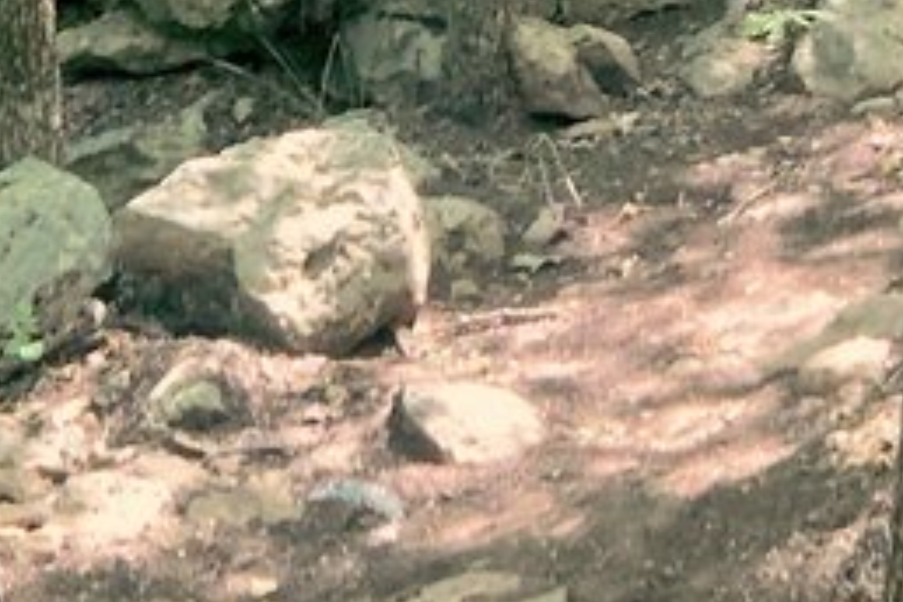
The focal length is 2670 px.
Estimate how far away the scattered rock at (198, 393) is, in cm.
910.2
